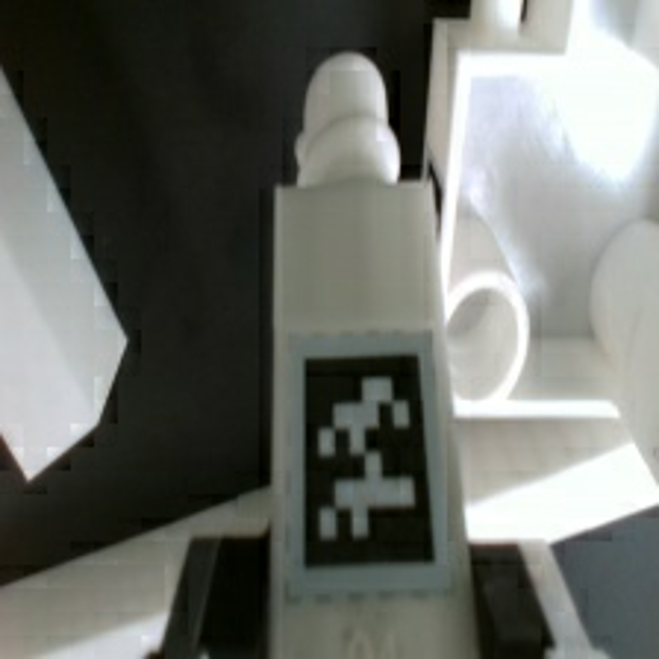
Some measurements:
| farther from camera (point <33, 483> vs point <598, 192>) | Point <33, 483> |
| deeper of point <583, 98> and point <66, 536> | Point <66, 536> |
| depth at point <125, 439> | 19.9 cm |
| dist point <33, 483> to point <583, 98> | 23.7 cm |
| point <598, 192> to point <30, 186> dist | 20.1 cm |
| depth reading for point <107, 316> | 17.8 cm |
